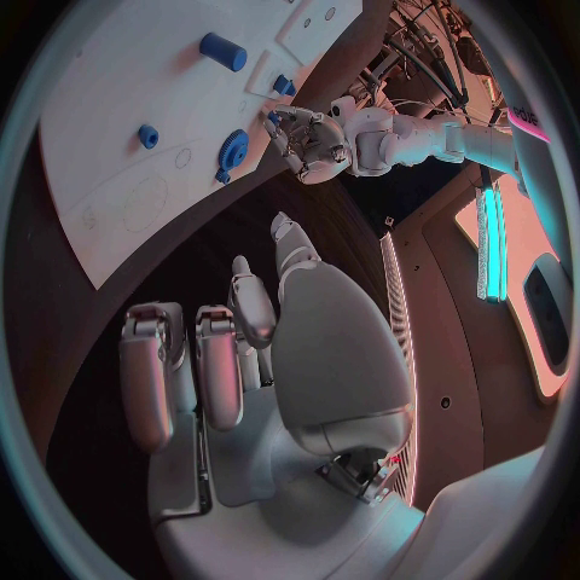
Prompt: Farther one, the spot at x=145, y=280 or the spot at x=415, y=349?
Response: spot at x=415, y=349

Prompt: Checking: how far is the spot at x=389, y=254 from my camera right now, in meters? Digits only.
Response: 2.35

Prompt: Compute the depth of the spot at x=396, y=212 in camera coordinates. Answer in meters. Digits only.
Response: 2.25

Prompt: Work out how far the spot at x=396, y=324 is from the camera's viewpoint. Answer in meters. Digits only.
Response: 1.84

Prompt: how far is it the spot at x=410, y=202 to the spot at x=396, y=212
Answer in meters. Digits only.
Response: 0.28

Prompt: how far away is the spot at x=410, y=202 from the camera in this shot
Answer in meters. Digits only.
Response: 2.09

